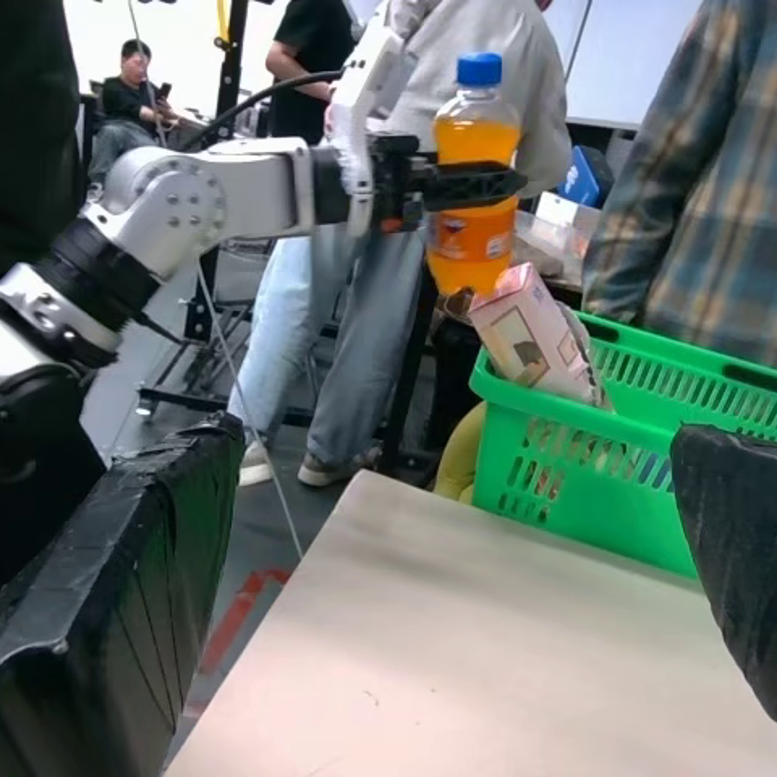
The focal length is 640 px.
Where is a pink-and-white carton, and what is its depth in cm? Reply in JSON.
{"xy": [538, 331], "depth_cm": 51.1}
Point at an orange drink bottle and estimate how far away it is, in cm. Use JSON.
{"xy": [471, 235], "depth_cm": 45.2}
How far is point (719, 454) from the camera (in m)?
0.089
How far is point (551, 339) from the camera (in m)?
0.515
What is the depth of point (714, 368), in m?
0.717
